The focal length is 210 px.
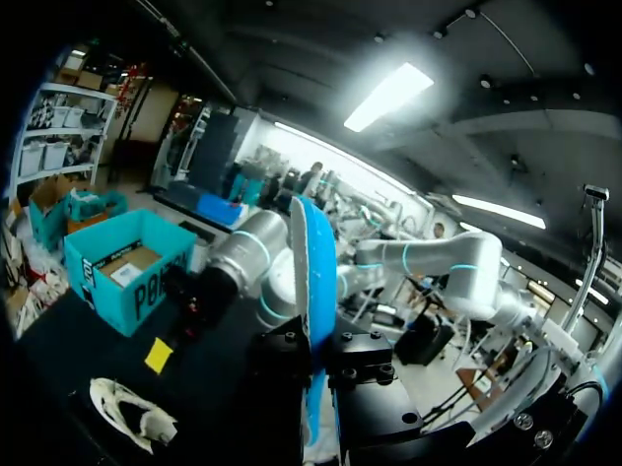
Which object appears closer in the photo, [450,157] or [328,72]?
[328,72]

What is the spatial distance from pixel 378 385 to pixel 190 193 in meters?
1.673

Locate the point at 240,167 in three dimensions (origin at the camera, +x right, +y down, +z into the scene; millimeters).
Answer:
(-670, -615, 1822)

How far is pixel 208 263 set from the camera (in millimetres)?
308

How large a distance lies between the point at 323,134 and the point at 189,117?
9.545ft

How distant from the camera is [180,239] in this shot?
2.133 ft

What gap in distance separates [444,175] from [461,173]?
2.120 ft

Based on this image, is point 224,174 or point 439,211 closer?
point 224,174

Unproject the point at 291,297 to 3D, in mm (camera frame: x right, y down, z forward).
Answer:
(-37, 117, 368)

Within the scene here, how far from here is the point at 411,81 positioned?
1.103 metres

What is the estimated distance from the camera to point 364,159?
4.457 metres

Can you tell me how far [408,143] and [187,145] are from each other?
155.87 inches

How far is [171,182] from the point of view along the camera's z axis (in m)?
1.381

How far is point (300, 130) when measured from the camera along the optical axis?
436.1cm

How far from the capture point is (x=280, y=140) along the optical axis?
14.634 feet

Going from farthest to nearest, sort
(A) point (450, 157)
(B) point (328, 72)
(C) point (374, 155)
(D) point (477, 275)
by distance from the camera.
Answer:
(C) point (374, 155), (A) point (450, 157), (B) point (328, 72), (D) point (477, 275)

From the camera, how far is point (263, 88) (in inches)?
148.12

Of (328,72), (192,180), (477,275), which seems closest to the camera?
(477,275)

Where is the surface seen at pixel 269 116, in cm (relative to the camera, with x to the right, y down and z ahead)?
(-98.6, -273.2, 428.5)

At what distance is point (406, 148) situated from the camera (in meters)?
3.689

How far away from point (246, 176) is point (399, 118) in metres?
2.511

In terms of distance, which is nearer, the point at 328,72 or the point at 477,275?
the point at 477,275

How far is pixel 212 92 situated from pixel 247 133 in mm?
1396
